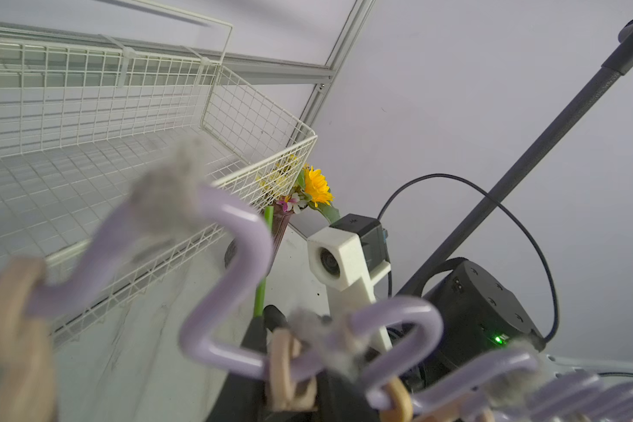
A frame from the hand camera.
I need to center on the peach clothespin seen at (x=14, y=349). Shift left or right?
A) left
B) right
A
